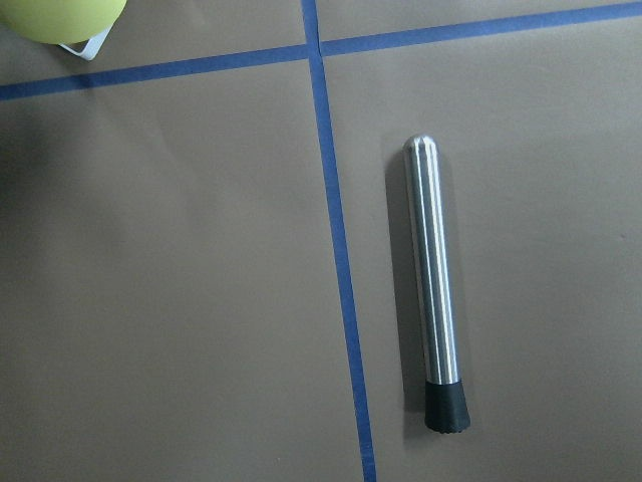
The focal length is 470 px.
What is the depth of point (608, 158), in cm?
33.4
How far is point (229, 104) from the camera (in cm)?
32.4
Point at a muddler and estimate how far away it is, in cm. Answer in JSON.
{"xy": [434, 292], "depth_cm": 32.4}
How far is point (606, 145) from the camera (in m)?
0.333
